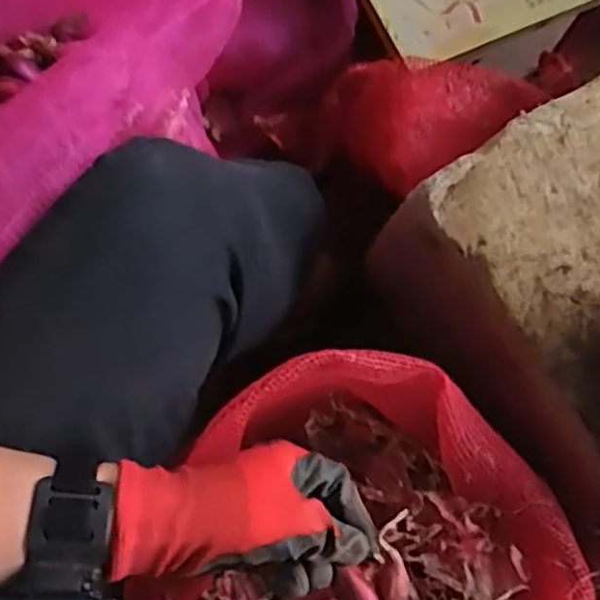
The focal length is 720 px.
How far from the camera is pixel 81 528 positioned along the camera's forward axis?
0.320m

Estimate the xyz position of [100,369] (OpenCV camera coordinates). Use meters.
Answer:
(-0.103, 0.036, 0.357)

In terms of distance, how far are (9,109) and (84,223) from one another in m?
0.094

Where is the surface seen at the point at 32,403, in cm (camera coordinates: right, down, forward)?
(-13.6, 5.2, 34.9)

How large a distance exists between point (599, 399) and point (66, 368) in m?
0.371

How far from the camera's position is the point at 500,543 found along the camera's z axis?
1.614 ft

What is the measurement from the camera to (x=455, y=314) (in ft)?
2.057

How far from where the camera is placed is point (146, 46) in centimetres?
37.7

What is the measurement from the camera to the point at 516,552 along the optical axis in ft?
1.601

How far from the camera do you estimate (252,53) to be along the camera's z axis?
0.781 m

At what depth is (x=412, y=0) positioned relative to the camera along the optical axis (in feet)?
2.490

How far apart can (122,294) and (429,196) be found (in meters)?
0.300

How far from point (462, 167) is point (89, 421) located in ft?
1.196

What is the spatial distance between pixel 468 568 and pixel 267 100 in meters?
0.514

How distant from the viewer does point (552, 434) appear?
21.62 inches

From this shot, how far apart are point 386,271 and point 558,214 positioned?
16.9 cm

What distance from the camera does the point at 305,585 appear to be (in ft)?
1.258

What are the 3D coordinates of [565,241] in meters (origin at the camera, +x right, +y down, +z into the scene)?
(0.198, -0.044, 0.564)
